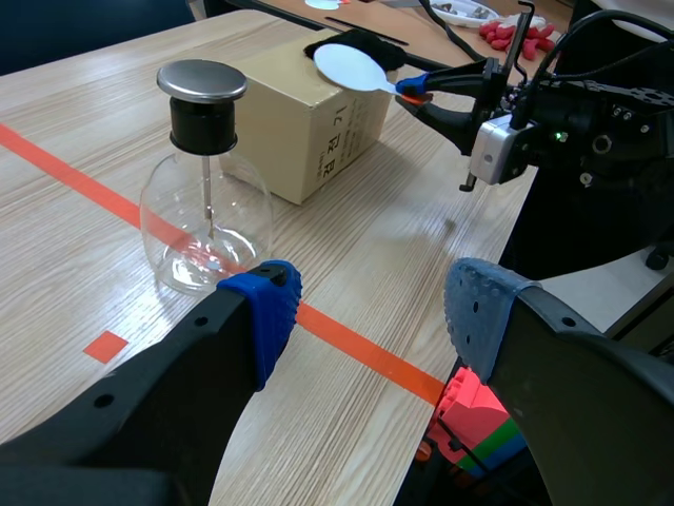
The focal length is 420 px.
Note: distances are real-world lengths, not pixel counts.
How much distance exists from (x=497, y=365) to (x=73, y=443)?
100 mm

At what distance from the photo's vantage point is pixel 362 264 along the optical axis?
0.37 meters

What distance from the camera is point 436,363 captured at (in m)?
0.31

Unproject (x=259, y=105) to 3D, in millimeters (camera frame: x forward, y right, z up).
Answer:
(355, -70, 134)

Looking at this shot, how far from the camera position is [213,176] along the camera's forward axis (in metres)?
0.26

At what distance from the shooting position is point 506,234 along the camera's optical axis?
1.390 ft

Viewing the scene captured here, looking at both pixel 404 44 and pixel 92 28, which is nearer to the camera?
pixel 92 28

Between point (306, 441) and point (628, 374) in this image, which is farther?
point (306, 441)

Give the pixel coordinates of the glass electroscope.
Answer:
(205, 199)

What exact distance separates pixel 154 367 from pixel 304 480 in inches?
7.61

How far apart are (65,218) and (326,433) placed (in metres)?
0.28

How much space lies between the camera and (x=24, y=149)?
1.311 ft

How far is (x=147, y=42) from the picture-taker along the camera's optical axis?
598 millimetres

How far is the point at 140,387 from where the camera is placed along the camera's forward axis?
7.5 centimetres

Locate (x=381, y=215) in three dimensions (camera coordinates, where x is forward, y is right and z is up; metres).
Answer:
(0.414, 0.041, 0.046)

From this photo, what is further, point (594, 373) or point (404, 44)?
point (404, 44)

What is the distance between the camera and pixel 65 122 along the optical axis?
1.441ft

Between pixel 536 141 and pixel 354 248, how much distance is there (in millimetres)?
172
